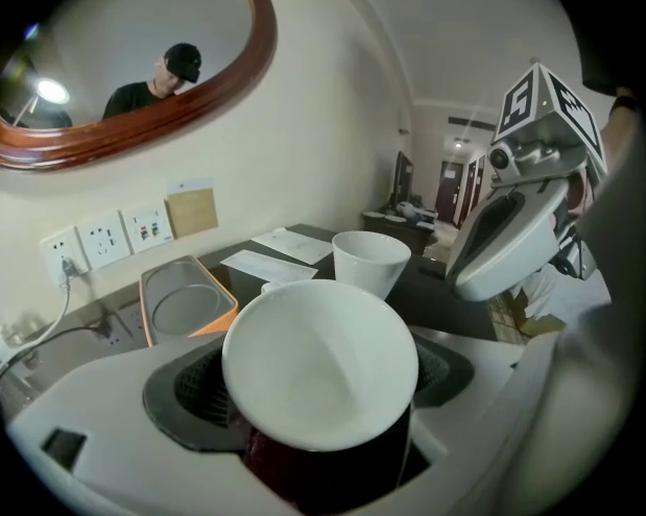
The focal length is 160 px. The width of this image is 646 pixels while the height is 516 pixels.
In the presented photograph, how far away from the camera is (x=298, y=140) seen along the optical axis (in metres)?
0.45

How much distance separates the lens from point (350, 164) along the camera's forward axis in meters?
0.76

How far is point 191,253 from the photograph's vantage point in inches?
11.51

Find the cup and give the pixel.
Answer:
[320,364]

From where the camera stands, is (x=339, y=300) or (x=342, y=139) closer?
(x=339, y=300)

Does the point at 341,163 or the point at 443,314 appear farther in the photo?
the point at 341,163

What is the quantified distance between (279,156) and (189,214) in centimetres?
29.9

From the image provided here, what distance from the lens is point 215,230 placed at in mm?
329

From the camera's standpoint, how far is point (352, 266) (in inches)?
5.52

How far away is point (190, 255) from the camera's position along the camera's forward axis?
223 mm

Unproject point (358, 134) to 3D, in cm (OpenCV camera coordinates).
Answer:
(20.9, -70.3, 74.8)

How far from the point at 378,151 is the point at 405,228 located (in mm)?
671

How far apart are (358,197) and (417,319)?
0.91 m

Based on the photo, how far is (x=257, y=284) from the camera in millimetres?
242

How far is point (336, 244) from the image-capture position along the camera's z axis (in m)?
0.17

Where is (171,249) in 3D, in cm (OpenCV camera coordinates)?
(-32.0, -1.5, 25.3)

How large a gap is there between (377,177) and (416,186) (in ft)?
7.86

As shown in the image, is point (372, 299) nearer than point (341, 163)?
Yes
